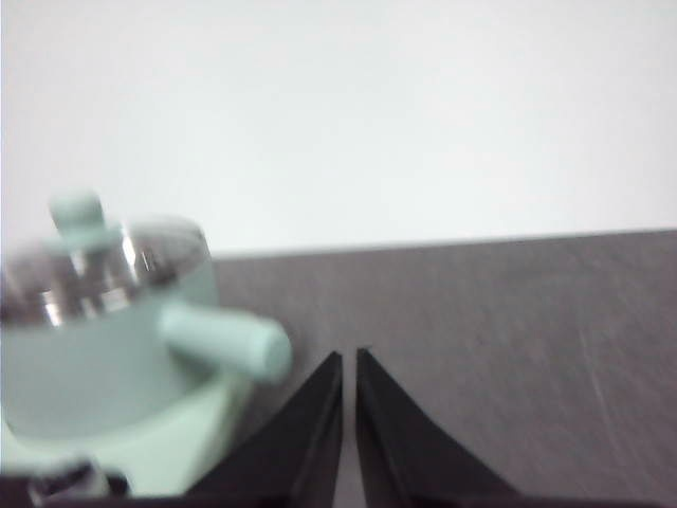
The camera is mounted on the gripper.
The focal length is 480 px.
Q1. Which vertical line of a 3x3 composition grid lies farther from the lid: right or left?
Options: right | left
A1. right

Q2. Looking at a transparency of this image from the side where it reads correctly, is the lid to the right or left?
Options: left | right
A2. left

